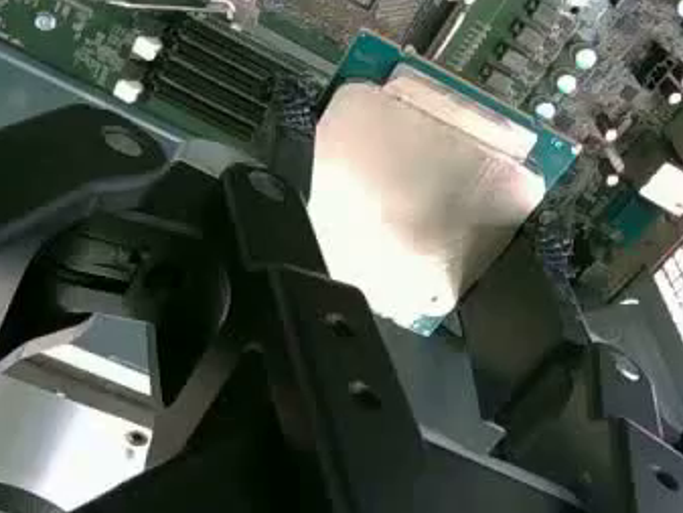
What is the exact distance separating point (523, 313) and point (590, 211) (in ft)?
0.78

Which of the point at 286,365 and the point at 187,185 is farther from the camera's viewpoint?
the point at 187,185

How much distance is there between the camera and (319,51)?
319mm

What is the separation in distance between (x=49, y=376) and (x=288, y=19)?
0.16 m

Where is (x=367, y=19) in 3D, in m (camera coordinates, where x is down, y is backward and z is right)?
(-0.091, -0.310, 0.010)

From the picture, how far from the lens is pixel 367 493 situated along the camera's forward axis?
0.07 metres

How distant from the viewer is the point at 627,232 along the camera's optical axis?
357mm

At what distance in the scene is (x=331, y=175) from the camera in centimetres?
14.5

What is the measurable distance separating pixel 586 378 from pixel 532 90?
0.759 feet

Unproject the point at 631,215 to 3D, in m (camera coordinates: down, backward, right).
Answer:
(-0.018, -0.353, 0.128)

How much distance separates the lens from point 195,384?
3.85 inches

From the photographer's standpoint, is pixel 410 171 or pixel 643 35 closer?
pixel 410 171

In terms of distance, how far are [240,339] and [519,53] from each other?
0.25 m

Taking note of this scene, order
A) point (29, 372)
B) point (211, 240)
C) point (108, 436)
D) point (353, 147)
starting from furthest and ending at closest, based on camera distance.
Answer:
point (108, 436) → point (29, 372) → point (353, 147) → point (211, 240)

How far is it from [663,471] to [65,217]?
0.07 metres

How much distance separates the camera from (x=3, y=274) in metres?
0.08

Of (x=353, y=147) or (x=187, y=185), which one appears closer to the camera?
(x=187, y=185)

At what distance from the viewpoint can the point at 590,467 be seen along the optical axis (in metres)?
0.10

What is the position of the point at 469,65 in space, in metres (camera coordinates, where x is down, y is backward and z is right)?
(-0.077, -0.323, 0.051)

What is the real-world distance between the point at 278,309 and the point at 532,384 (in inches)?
2.39

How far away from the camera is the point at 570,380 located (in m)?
0.12

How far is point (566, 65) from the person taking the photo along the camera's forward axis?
0.32 m

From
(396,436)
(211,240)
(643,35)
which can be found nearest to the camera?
(396,436)
